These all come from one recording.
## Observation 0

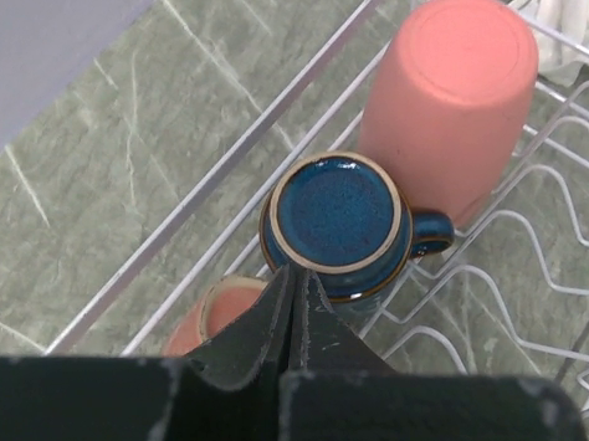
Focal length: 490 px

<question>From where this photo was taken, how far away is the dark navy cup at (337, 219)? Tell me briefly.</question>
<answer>18.5 centimeters, roughly.</answer>
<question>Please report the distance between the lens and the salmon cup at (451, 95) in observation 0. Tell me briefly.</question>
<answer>16.9 centimeters.</answer>
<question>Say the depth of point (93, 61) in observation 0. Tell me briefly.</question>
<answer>Somewhere near 34.0 centimeters.</answer>
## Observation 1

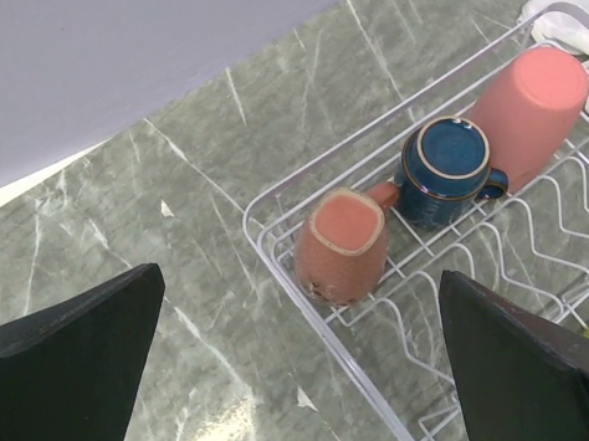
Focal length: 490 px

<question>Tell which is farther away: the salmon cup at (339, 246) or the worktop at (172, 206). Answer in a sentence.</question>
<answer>The worktop is further away.</answer>
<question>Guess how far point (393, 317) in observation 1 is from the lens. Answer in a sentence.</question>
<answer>It's about 39.6 centimeters away.</answer>
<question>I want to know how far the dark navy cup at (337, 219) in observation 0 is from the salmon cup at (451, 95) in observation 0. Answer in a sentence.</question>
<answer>It comes to 6.1 centimeters.</answer>
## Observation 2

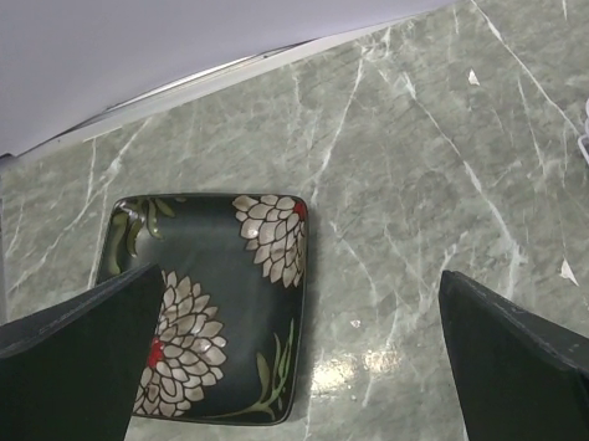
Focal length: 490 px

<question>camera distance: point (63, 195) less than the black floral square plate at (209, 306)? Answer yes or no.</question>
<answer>no</answer>
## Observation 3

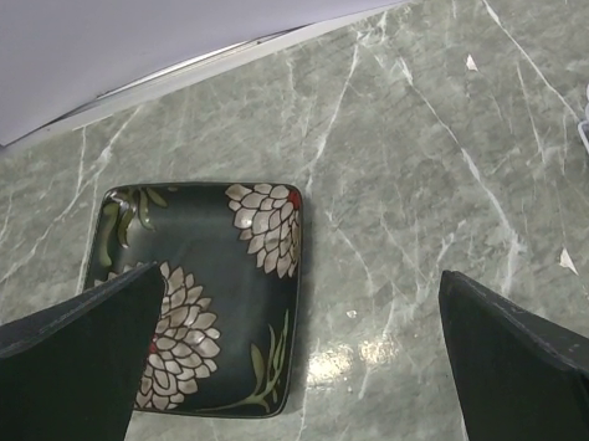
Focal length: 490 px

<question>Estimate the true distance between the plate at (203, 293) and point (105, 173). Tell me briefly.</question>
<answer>Estimated: 17.2 centimeters.</answer>
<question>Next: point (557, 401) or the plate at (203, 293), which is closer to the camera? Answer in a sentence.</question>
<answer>Point (557, 401) is in front.</answer>
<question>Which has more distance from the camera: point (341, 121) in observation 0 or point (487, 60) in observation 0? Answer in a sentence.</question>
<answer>I'd go with point (341, 121) in observation 0.</answer>
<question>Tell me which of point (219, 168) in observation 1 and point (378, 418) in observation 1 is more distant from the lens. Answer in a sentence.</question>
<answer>The farther one is point (219, 168) in observation 1.</answer>
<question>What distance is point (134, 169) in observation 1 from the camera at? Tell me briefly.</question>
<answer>Around 44.3 centimeters.</answer>
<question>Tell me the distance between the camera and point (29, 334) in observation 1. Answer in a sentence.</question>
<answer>The camera is 9.2 centimeters from point (29, 334) in observation 1.</answer>
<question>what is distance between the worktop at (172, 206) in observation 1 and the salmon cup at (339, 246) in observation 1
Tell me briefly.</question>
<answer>Estimated: 19.2 centimeters.</answer>
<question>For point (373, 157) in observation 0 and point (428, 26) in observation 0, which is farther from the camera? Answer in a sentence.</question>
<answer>Point (373, 157) in observation 0 is more distant.</answer>
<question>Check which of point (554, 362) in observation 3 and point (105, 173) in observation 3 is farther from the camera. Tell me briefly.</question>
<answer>Farther: point (105, 173) in observation 3</answer>
